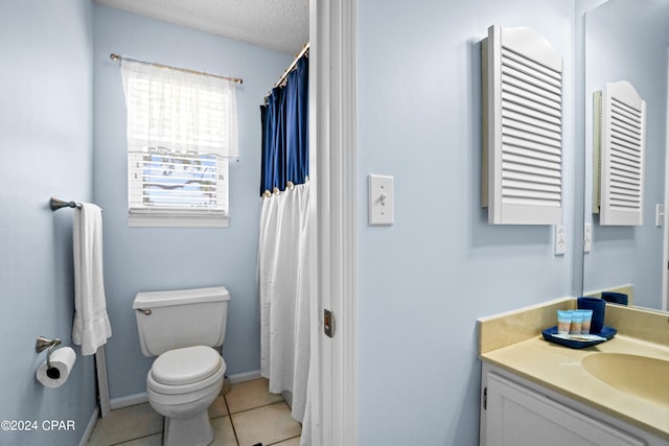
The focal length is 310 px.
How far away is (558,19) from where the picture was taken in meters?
1.27

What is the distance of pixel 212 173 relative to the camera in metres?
2.24

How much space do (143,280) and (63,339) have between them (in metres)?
0.69

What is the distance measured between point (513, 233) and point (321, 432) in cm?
92

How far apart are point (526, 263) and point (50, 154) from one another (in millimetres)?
1944

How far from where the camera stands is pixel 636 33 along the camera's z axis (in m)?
1.17

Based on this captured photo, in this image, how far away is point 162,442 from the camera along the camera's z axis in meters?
1.66

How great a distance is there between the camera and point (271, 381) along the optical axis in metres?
1.97

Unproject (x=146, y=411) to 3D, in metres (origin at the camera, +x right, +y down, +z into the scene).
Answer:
(-1.18, 1.19, 1.94)

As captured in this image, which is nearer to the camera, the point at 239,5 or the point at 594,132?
the point at 594,132

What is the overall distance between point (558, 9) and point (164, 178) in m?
2.31

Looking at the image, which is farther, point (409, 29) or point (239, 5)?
point (239, 5)

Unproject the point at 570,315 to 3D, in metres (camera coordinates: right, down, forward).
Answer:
(0.87, 0.34, 1.14)

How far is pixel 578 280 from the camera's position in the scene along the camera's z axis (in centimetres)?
134

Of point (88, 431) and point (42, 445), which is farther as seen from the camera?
point (88, 431)

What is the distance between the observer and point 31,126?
1.11 meters

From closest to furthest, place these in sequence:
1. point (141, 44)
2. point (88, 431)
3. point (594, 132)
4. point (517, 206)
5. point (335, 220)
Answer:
1. point (335, 220)
2. point (517, 206)
3. point (594, 132)
4. point (88, 431)
5. point (141, 44)

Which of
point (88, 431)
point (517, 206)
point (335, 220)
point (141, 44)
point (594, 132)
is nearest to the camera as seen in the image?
point (335, 220)

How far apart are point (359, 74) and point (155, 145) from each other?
1.74 metres

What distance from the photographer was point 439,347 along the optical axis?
94 cm

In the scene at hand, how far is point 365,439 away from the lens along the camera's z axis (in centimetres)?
81

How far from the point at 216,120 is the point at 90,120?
0.73 m

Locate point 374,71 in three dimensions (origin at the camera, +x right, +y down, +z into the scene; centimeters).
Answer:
(11, -40, 81)
